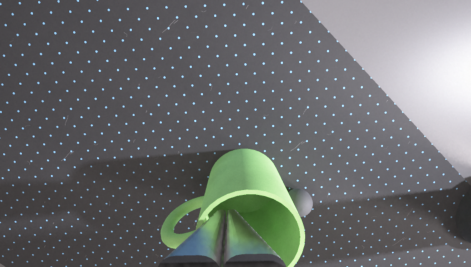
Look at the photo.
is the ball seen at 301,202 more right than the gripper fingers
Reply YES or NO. YES.
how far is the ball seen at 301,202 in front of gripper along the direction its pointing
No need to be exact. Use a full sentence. Ignoring sideways offset, the ball seen at 301,202 is ahead of the fingertips along the tool axis by 2in.
